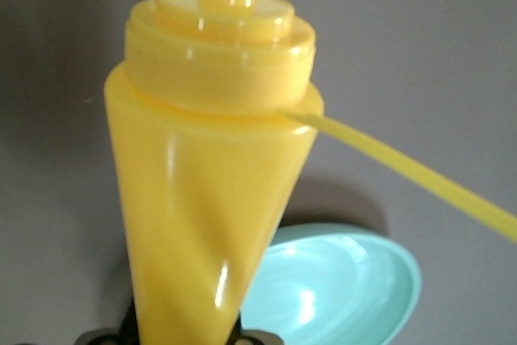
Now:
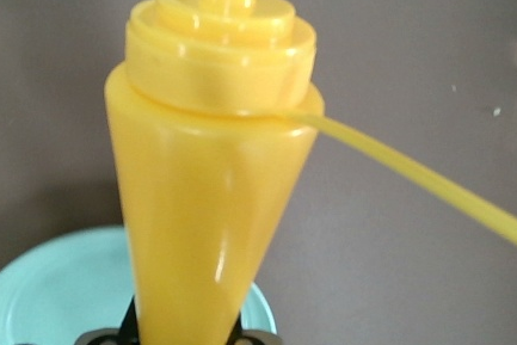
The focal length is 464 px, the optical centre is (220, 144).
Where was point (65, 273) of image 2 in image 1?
hidden
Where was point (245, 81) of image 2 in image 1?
moved
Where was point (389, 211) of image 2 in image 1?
out of view
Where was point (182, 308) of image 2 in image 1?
moved
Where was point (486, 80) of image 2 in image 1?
out of view
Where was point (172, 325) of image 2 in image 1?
moved
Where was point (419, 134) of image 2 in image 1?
out of view
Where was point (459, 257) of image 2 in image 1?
out of view
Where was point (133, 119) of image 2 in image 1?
moved
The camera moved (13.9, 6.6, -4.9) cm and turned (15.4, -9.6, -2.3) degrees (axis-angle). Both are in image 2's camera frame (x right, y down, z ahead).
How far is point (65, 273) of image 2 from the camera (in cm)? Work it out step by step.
Match in image 1: hidden, so can't triangulate
Estimated depth ≈ 28.8 cm
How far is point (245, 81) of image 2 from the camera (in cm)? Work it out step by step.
Match in image 1: it moved, so can't triangulate
Estimated depth ≈ 9.1 cm
